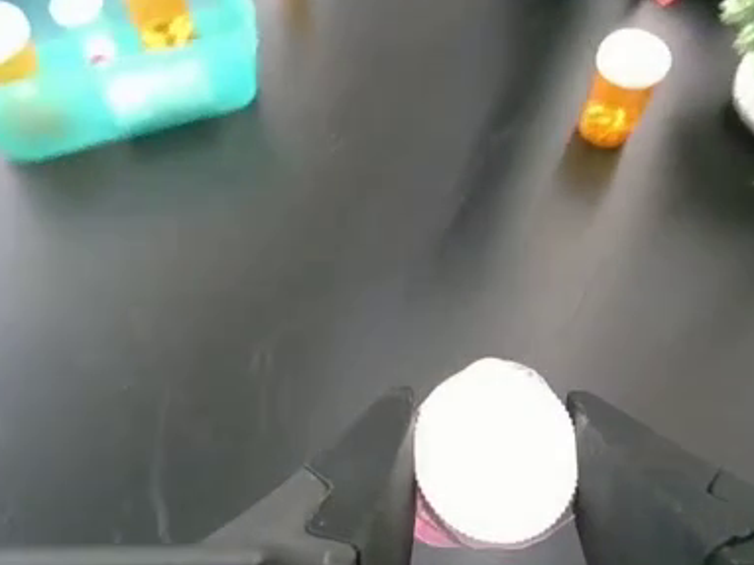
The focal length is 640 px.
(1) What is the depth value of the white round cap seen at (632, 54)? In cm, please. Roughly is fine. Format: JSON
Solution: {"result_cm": 41}
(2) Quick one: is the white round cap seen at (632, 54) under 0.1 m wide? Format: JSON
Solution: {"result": true}
